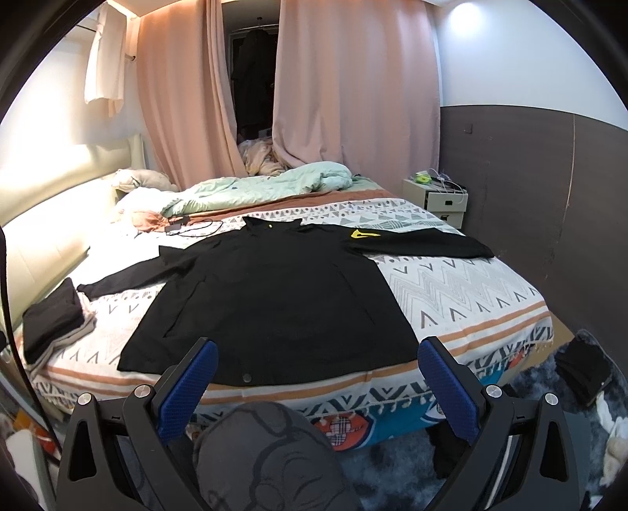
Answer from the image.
* **the white nightstand at (438, 197) camera range:** 1.5 m
* **depth at pixel (459, 98):** 1.4 m
* **3D dist the white nightstand at (438, 197) to pixel (448, 94):** 1.0 m
* **farther item, pixel (348, 298) vs pixel (454, 96):** pixel (454, 96)
* **deeper of pixel (392, 362) and pixel (442, 211):** pixel (442, 211)
* **Distance (pixel (454, 96), pixel (442, 211)):** 1.1 m
* **farther from camera (pixel (279, 296) vs pixel (448, 94)):** pixel (448, 94)
* **measured distance pixel (348, 298) to pixel (392, 362):** 0.2 m
